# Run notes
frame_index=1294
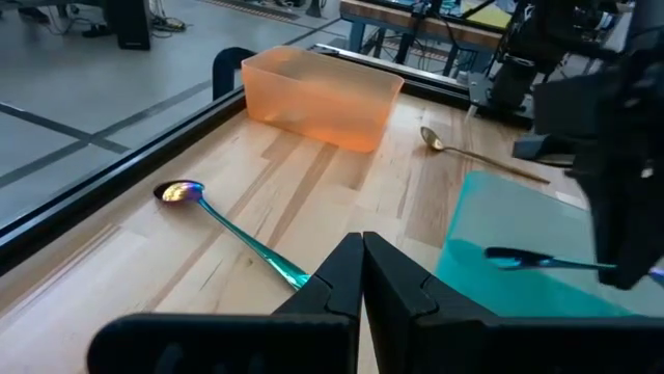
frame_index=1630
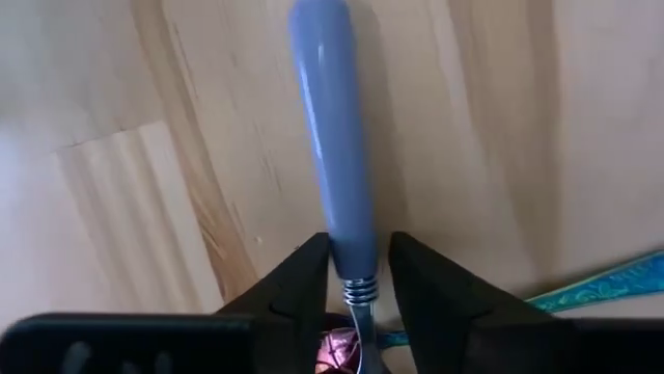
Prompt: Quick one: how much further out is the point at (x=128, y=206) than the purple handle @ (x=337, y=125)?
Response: 0.024m

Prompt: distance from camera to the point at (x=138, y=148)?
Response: 0.107m

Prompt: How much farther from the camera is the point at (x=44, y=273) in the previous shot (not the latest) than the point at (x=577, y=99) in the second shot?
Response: 0.114m

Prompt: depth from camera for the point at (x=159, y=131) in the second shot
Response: 0.106m

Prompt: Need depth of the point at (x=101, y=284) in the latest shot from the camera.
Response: 0.115m

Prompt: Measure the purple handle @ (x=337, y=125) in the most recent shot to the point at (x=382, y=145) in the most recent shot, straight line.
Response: 0.022m

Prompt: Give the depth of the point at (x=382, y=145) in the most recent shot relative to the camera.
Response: 0.103m

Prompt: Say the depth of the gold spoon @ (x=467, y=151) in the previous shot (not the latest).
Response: 0.463m

